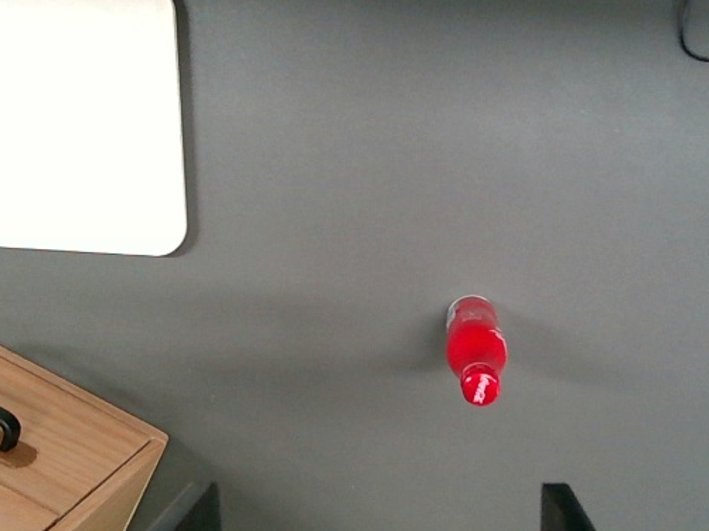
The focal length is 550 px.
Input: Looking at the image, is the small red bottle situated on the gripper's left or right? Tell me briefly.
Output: Should be right.
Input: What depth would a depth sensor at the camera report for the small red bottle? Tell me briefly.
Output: Estimated at 44.2cm.
